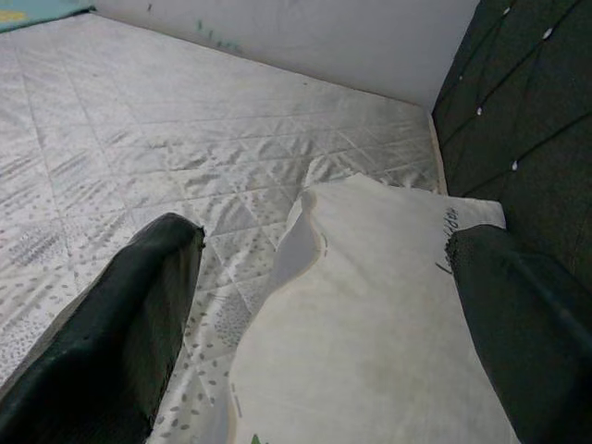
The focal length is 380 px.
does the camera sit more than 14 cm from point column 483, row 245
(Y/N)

N.

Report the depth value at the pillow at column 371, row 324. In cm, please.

34.0 cm.

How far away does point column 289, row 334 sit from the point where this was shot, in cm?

34.9 cm.

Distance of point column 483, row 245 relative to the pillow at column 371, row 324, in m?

0.270 m.

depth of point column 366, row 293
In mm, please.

367 mm.

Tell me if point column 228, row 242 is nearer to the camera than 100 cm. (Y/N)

Y.

